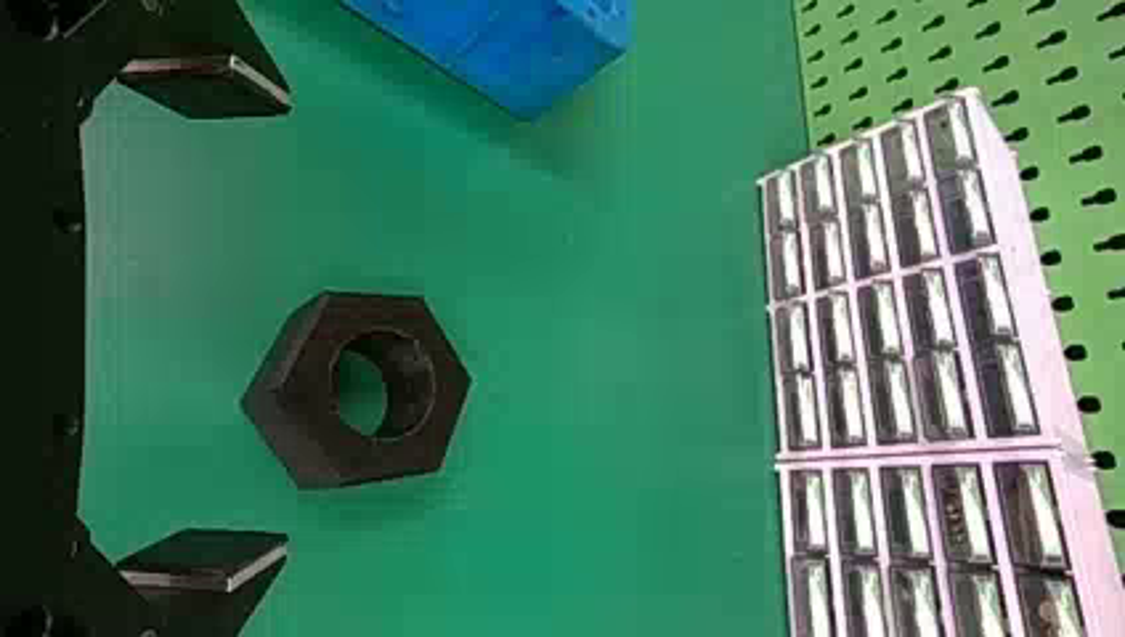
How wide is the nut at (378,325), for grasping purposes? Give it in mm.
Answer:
98 millimetres
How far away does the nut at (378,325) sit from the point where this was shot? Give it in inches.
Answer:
10.4 inches
